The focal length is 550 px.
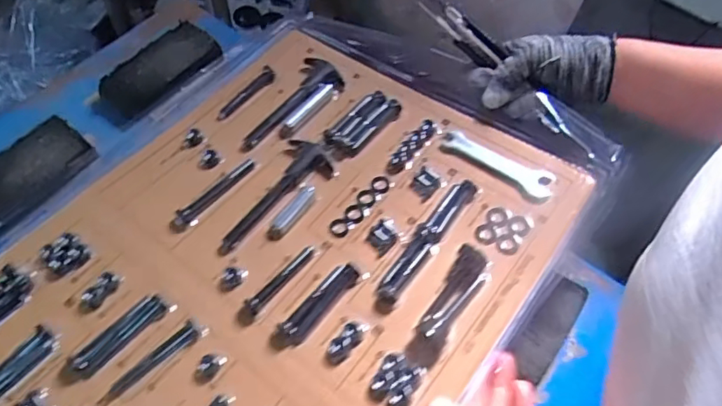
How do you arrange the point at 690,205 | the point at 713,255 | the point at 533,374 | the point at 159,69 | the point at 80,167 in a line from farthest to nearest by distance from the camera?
the point at 159,69 → the point at 80,167 → the point at 533,374 → the point at 690,205 → the point at 713,255

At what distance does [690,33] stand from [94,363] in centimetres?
130.0

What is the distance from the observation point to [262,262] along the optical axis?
1.615 ft

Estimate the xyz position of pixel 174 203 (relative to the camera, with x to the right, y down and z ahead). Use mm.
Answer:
(-178, 0, 523)

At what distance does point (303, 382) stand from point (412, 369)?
0.283ft

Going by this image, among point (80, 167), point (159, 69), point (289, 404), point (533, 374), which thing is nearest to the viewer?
point (289, 404)

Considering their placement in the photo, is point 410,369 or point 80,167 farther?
point 80,167

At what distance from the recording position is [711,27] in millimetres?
1190

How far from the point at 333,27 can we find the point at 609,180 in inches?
14.16

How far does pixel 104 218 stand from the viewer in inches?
20.22

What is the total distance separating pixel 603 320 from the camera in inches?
20.56

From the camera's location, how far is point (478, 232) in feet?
1.629

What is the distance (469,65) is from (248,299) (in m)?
0.332

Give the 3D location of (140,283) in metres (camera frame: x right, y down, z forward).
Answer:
(-0.191, 0.069, 0.476)

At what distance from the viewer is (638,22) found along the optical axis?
4.005 feet

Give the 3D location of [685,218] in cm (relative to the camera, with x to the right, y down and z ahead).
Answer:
(18.8, 0.9, 31.7)

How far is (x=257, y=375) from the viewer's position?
44.1 cm

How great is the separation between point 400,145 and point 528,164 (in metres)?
0.126

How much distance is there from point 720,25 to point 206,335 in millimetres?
1263

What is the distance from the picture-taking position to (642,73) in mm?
551

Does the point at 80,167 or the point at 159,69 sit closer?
the point at 80,167

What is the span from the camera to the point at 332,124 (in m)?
0.574
